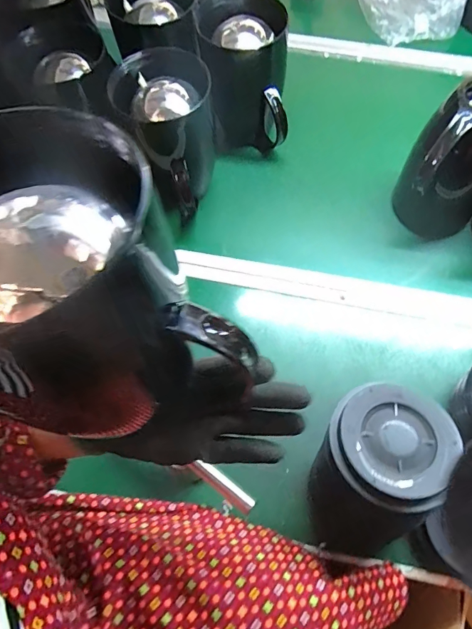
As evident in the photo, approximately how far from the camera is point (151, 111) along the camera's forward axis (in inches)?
22.73

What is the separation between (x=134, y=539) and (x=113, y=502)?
71mm

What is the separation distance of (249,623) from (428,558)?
238 millimetres

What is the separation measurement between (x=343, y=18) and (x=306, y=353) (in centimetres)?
88.1

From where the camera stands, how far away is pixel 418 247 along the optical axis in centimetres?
65.7

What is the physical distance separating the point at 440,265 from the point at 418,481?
405 mm

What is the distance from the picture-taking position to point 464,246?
61.9 centimetres

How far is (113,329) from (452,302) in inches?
19.67

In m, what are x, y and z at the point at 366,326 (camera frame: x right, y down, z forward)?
(0.203, 0.020, 0.619)

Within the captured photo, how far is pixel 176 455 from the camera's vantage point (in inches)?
12.80

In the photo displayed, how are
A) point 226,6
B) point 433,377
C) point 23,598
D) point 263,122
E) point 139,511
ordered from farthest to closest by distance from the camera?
1. point 263,122
2. point 226,6
3. point 433,377
4. point 139,511
5. point 23,598

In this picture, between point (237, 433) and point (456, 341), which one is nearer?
point (237, 433)

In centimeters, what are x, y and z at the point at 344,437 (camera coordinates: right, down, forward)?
(10.0, 11.3, 35.9)

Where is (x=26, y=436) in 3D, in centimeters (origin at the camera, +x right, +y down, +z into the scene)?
(-16.0, 9.6, 32.6)

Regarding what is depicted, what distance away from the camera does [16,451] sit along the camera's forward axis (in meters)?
0.318

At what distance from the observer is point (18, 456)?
0.319 m

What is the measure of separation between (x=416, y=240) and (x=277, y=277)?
248 millimetres

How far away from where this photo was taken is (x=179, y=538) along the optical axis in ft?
1.336

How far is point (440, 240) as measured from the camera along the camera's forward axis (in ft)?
2.110

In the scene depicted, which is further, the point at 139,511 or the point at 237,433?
the point at 139,511

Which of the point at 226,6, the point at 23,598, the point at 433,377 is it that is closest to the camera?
the point at 23,598

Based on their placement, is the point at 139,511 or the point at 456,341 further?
the point at 456,341

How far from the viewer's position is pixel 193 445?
0.324 metres
